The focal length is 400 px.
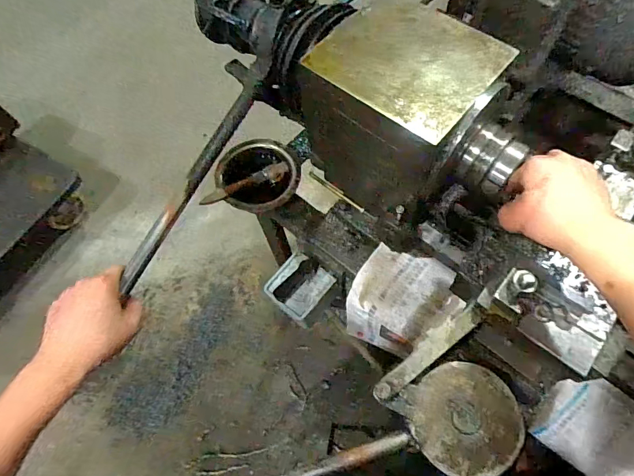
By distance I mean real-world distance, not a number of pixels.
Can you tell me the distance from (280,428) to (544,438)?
0.890 meters

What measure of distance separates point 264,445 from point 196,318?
0.455 m

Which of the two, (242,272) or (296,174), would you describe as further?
(242,272)

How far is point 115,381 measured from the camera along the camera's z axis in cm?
121.1

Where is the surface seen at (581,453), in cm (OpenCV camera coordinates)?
(33.7, 27.4, 51.1)

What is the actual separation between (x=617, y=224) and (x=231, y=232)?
124.9 cm

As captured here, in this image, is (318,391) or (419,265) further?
(318,391)

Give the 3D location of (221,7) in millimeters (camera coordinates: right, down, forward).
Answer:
(-127, -307, 532)

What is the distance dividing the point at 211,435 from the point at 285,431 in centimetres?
22.1

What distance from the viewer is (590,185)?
33.4 cm

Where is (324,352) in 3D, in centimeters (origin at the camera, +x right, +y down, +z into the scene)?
(2.5, 36.9, 132.4)

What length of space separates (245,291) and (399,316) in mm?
901

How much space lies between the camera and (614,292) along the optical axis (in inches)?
11.34

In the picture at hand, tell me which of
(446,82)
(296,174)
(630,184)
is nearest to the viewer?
(446,82)

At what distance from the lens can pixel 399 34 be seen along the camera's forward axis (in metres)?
0.430

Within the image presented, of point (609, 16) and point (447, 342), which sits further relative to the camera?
point (609, 16)

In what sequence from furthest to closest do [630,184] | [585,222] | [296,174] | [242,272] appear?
[242,272]
[296,174]
[630,184]
[585,222]

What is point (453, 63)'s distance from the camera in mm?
398

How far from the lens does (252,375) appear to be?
1.314 meters

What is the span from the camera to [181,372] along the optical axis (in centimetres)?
130.0

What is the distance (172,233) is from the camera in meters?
1.387

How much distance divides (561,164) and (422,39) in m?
0.200

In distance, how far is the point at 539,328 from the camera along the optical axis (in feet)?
1.260
